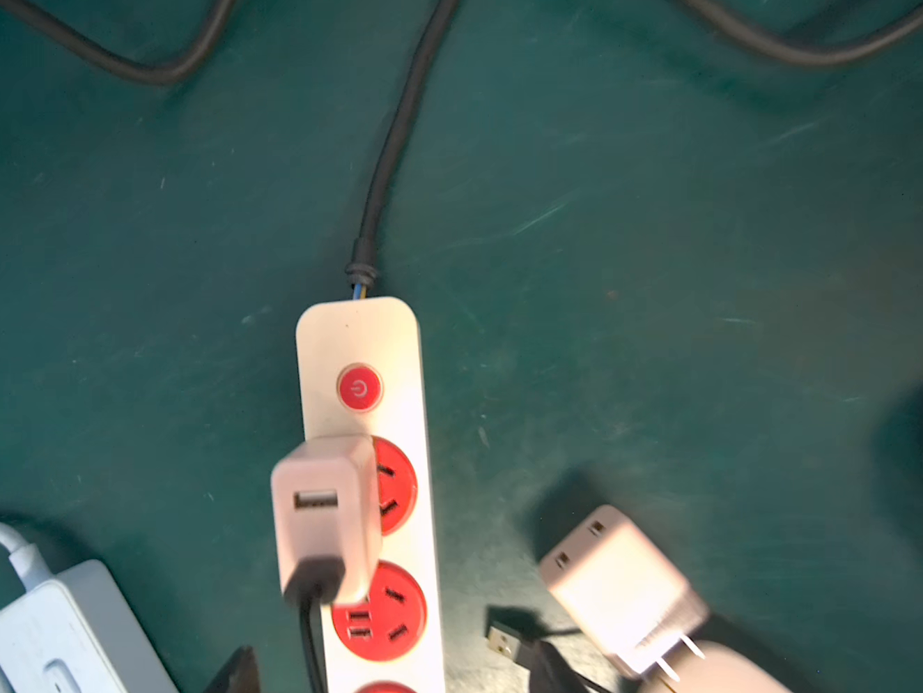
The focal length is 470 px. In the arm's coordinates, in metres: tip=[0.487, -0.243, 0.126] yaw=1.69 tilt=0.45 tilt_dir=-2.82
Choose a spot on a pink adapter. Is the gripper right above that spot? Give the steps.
Pink adapter: pixel (326, 512)
Where the gripper would land: (412, 525)
Offset right in the image ≈ -0.021 m
Offset up in the image ≈ 0.017 m
Image right, in the arm's axes = (cos(yaw), sin(yaw)) = (cos(1.69), sin(1.69)) = (-0.119, 0.993)
Image up, in the arm's axes = (-sin(yaw), cos(yaw)) = (-0.993, -0.119)
Move = offset right × image right + offset up × image up = -0.021 × (-0.119, 0.993) + 0.017 × (-0.993, -0.119) = (-0.014, -0.023) m
Target = tip + move = (0.487, -0.243) + (-0.014, -0.023) = (0.473, -0.266) m
Length of the move = √((-0.014)² + (-0.023)²) = 0.027 m
Lined up (within 0.02 m)? 0.027 ≥ 0.02, so no
